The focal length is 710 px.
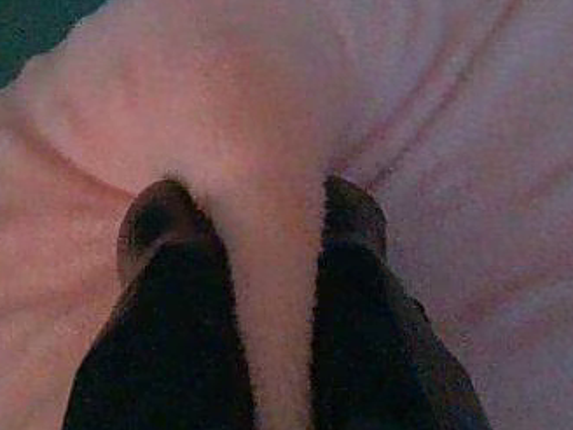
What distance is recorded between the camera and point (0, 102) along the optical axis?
13.4 cm

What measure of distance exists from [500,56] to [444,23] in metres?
0.011

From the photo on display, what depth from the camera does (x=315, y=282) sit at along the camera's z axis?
6.9cm

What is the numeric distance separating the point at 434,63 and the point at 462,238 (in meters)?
0.031

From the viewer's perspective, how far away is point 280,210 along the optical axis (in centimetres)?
7.3

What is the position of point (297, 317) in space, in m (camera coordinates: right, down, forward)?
(0.001, 0.009, 0.066)

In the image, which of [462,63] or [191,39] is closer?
[191,39]

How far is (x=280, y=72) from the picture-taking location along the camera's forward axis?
0.306 ft

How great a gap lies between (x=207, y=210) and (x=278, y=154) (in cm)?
1.0

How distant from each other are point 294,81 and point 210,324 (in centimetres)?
4.2

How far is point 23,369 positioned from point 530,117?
90mm

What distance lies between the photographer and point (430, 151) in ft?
0.389

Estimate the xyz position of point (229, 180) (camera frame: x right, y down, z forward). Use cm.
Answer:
(-0.6, -0.4, 7.8)

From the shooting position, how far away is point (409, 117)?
118 millimetres

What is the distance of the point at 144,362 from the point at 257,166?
0.086 ft

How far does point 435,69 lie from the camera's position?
12.1 centimetres

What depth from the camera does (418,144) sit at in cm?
11.9

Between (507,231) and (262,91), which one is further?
(507,231)

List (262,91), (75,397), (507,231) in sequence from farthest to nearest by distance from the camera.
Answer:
(507,231) > (262,91) > (75,397)

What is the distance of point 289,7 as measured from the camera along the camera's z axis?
103 millimetres

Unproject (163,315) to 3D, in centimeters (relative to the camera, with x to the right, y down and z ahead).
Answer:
(-1.1, 0.9, 6.5)

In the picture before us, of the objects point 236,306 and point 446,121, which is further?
point 446,121

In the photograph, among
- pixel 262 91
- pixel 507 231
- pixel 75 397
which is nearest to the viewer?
pixel 75 397
